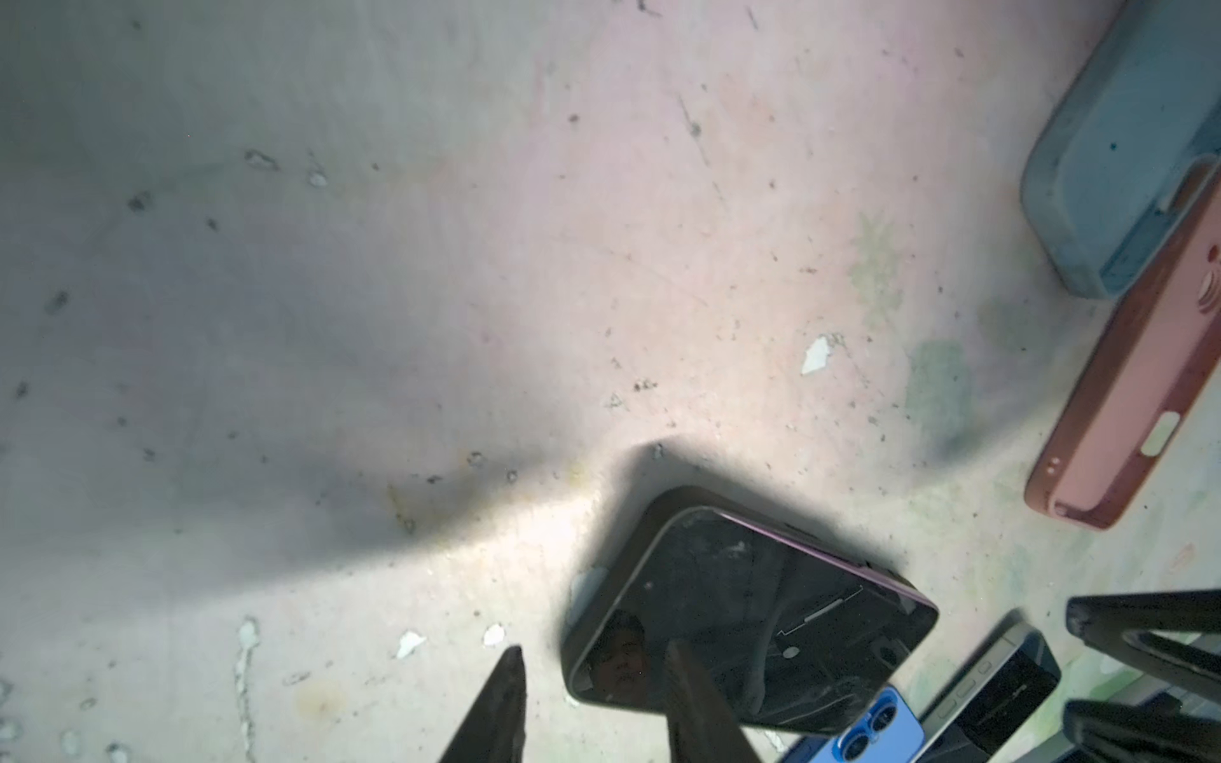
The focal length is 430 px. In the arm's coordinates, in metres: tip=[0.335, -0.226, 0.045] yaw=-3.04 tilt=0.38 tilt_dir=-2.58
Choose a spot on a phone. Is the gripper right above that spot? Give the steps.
Phone: pixel (1002, 687)
Going straight down, the gripper lands at: (548, 566)
Offset right in the picture: about 0.242 m
Offset up in the picture: about -0.118 m
Picture right, in the arm's axes = (cos(yaw), sin(yaw)) = (cos(-3.04), sin(-3.04)) = (-0.995, -0.101)
Picture up, in the arm's axes = (-sin(yaw), cos(yaw)) = (0.101, -0.995)
Move = offset right * picture right + offset up * picture up = 0.242 * (-0.995, -0.101) + (-0.118) * (0.101, -0.995) = (-0.253, 0.093) m
Goal = tip + move = (0.335, -0.226) + (-0.253, 0.093) = (0.082, -0.133) m
Length of the move = sqrt((-0.253)^2 + 0.093^2) = 0.270 m
Lined up (within 0.02 m)? 0.270 >= 0.02, so no
